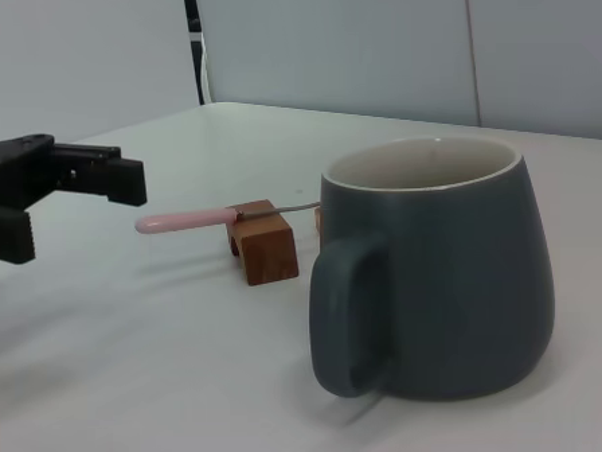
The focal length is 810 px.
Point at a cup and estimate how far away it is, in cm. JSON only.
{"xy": [436, 268], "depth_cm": 30.2}
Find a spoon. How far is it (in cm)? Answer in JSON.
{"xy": [207, 214], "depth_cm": 47.7}
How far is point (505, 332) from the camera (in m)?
0.308
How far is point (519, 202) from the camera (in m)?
0.304
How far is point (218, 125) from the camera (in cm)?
91.6
